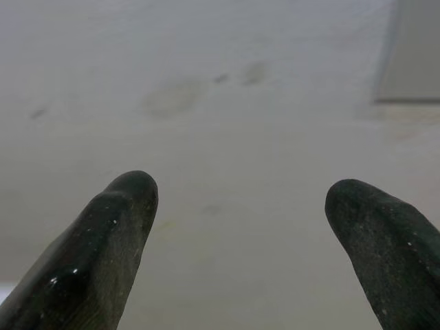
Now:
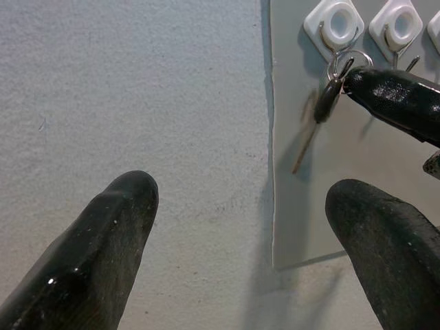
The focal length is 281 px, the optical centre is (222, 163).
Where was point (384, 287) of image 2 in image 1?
on the gripper
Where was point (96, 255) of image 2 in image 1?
on the gripper
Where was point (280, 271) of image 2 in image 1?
[368, 103]
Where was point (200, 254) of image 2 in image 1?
[318, 74]
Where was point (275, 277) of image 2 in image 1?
[364, 107]
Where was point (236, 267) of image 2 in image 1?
[338, 91]
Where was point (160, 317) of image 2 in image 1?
[283, 114]
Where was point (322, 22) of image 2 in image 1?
out of view
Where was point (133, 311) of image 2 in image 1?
[269, 103]
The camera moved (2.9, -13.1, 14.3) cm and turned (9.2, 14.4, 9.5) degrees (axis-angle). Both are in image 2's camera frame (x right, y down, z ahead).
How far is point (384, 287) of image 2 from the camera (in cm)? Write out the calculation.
Match in image 1: it moves with the camera, so can't triangulate
Depth by eye ≈ 7.1 cm
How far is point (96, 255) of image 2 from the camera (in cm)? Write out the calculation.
Match in image 1: it moves with the camera, so can't triangulate
Depth by eye ≈ 5.9 cm
